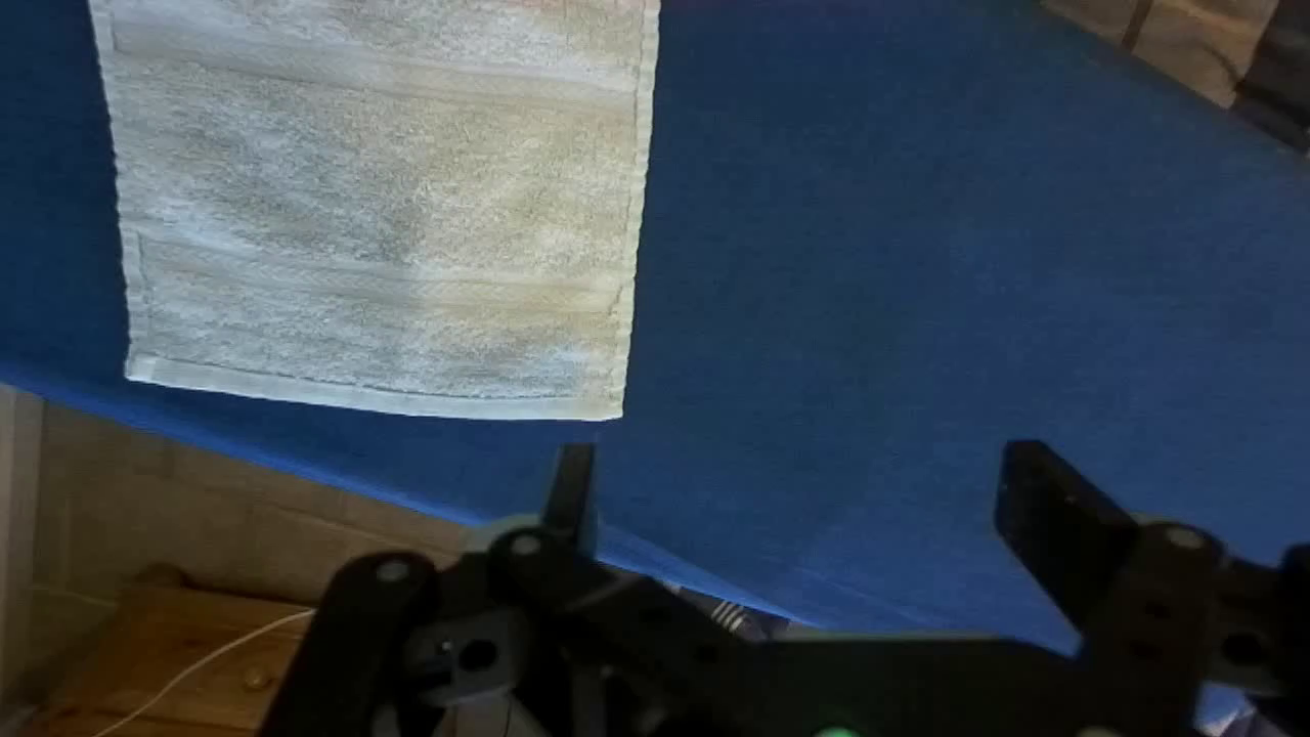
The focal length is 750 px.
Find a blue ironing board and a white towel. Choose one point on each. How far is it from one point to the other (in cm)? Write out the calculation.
Blue ironing board: pixel (975, 239), depth ≈ 37.4 cm
White towel: pixel (380, 149), depth ≈ 34.0 cm
Offset across the image ≈ 28.6 cm
Depth offset = 37.4 - 34.0 = 3.4 cm
Straight-line distance = sqrt(offset across the image^2 + depth offset^2) = sqrt(28.6^2 + 3.4^2) = 28.8 cm
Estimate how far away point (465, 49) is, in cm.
33.0
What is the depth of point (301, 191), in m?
0.34
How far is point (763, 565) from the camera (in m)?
0.42
